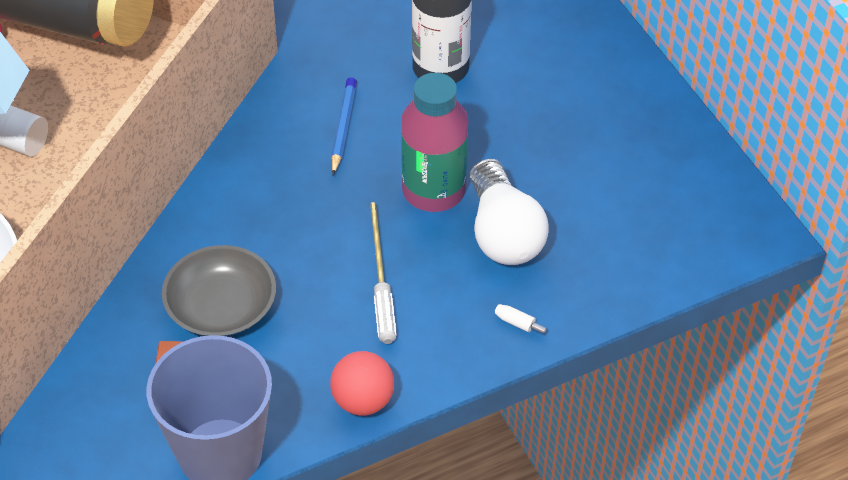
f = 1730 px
- How far away from the viewer does the cylinder @ (23, 131) sit? Report lengths in m. Format: JSON
- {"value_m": 1.29}
- Judge whether the ball @ (362, 383) lies more than 0.5 metres away from the camera. Format: JSON
- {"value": true}
- distance from camera to the bottle @ (434, 145)? Report lengths in m. Format: JSON
- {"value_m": 1.22}
- Which has more distance from the camera: pixel (526, 51) or pixel (522, 357)? Format: JSON
- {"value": "pixel (526, 51)"}
- what is distance between the ball @ (362, 383) and the screwdriver @ (382, 292)
Report lengths in m. Format: JSON
- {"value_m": 0.10}
